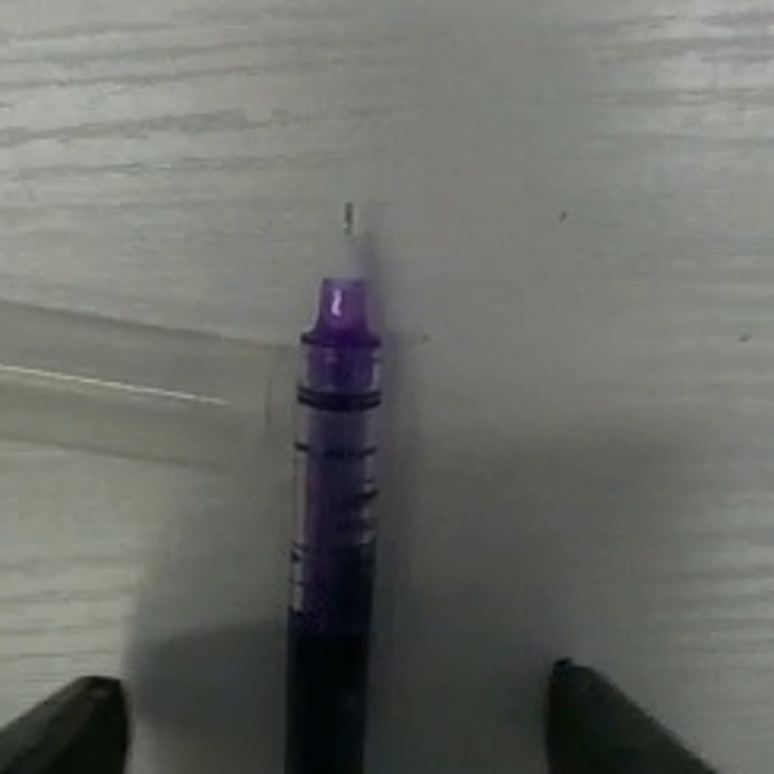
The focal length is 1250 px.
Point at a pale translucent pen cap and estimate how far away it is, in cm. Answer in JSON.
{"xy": [11, 371], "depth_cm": 14.3}
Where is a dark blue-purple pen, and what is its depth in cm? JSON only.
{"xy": [342, 349], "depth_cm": 13.3}
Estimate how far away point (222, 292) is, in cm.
13.8
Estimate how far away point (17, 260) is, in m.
0.139
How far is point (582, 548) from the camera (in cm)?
14.3
